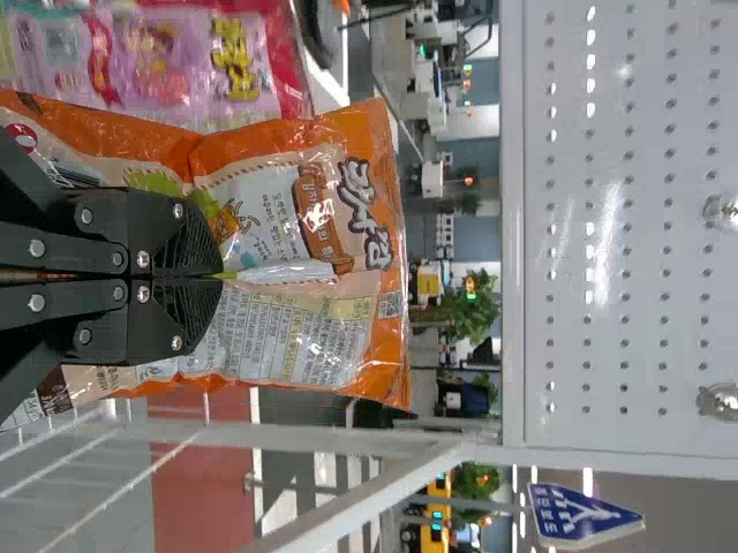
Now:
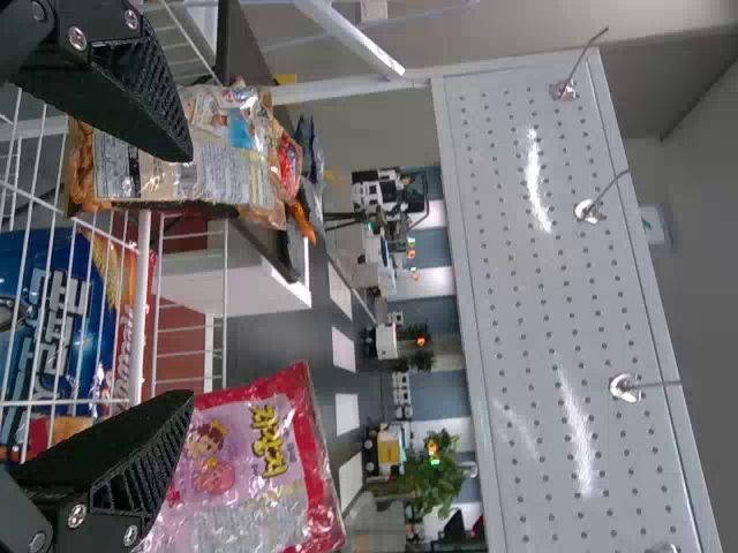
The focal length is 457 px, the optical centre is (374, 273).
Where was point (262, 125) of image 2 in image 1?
out of view
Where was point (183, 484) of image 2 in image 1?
[124, 84]
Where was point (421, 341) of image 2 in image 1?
[468, 181]
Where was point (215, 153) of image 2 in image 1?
out of view
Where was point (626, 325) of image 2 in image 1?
out of view
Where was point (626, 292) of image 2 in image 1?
out of view
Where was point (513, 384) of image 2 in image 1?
out of view
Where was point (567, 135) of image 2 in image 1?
out of view
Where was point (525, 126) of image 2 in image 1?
out of view
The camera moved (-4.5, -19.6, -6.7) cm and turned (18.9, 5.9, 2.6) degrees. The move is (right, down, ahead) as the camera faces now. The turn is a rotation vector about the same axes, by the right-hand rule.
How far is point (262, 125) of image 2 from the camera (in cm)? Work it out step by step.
In image 1: out of view, so can't triangulate
Estimated depth ≈ 51.5 cm
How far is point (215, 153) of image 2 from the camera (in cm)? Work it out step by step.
In image 1: out of view, so can't triangulate
Estimated depth ≈ 45.4 cm
